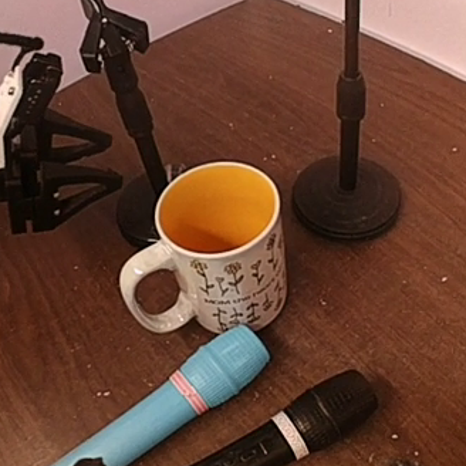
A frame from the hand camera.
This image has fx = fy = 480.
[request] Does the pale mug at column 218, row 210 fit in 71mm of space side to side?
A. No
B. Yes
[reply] A
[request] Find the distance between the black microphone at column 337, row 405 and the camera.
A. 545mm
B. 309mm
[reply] B
